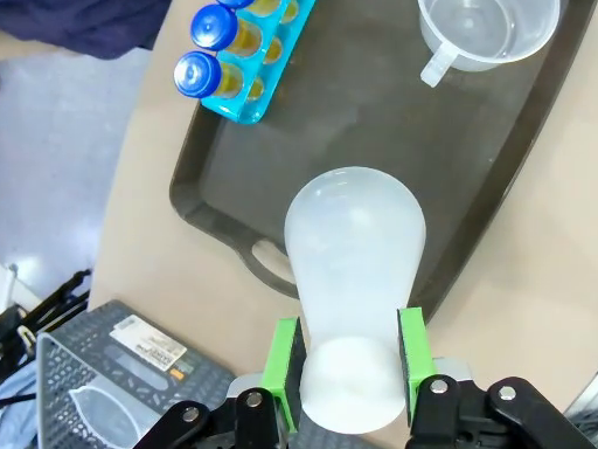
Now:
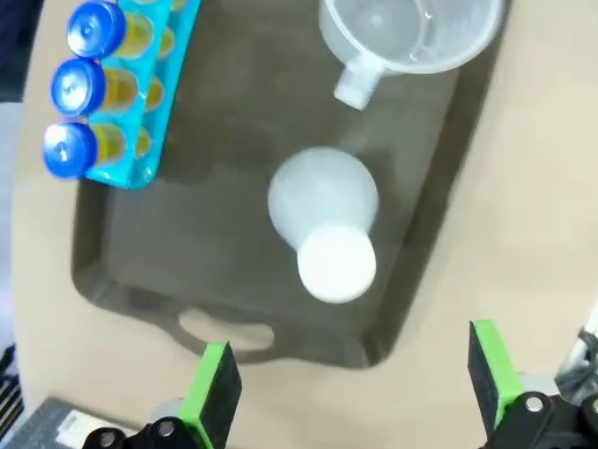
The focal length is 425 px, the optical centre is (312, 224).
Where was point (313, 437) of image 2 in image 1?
hidden
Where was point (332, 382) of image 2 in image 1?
hidden
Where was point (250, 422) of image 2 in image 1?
hidden
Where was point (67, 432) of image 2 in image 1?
[121, 330]
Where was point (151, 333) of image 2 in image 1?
[224, 257]
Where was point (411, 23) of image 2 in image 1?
[499, 32]
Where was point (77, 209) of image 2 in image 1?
[188, 133]
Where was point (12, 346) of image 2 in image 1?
[84, 270]
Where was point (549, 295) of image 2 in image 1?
[586, 310]
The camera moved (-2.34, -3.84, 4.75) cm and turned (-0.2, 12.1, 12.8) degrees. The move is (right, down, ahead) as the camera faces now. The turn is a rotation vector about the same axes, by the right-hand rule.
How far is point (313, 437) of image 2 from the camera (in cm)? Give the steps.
Match in image 1: hidden, so can't triangulate
Estimated depth ≈ 42.0 cm
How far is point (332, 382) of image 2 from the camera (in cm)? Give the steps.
Match in image 1: hidden, so can't triangulate
Estimated depth ≈ 39.8 cm
